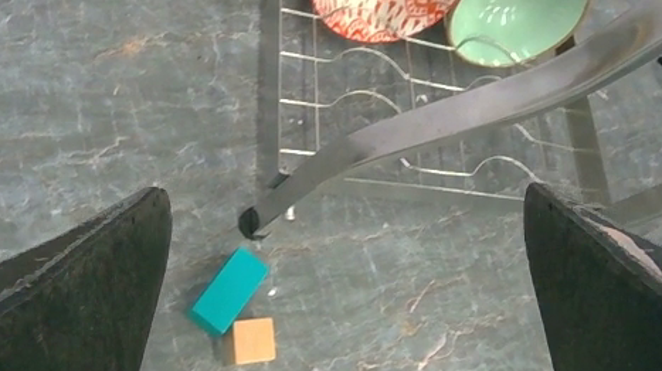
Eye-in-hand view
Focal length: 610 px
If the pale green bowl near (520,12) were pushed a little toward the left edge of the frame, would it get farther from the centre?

no

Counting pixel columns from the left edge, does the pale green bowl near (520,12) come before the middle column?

no

